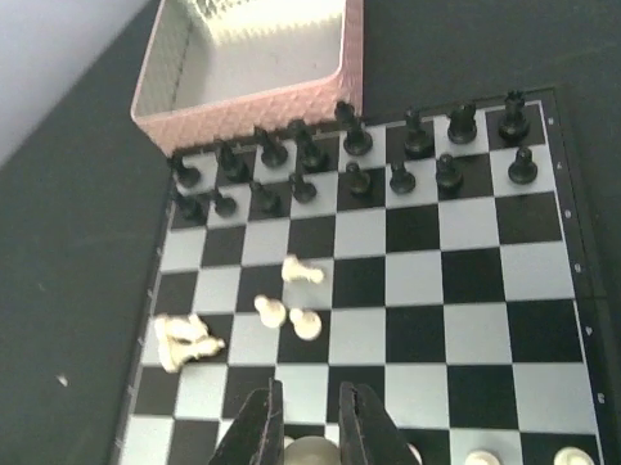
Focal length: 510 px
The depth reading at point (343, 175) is 33.3 cm.
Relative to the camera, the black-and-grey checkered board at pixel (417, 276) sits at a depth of 28.5 cm.
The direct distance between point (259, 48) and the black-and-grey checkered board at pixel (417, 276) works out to 26.6 cm.
